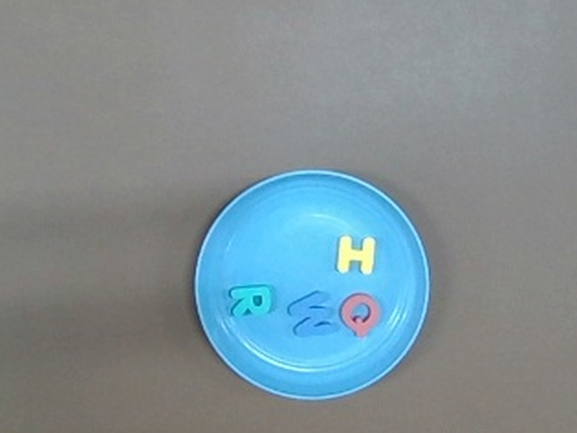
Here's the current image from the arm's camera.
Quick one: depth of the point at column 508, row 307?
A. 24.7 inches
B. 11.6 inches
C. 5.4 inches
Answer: A
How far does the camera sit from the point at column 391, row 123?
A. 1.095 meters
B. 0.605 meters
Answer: B
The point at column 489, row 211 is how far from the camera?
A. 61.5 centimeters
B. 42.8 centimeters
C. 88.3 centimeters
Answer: A
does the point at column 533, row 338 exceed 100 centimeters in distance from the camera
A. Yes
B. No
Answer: B
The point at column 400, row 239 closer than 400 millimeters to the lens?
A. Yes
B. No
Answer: B
